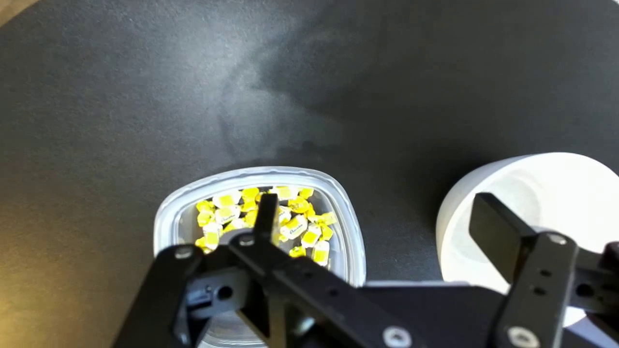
Input: Which is nearer to the camera, would you say: pixel 539,313 or the bowl at 450,207?
Output: The closer one is pixel 539,313.
Input: Work out how far pixel 405,271 is from the container at 355,232.
Output: Somewhere around 2.8 in.
Input: Based on this photo, what's the distance between pixel 78,310 and the bowl at 450,207?
Output: It's about 14.9 in.
Input: In this picture, how far from the camera is the container at 355,232?
Output: That's 13.4 in.
Input: Distance from camera to pixel 286,180: does it exceed 5.6 in?
Output: Yep.
Input: How far is pixel 405,271 from me, looking through this camera?
Output: It's about 14.2 in away.
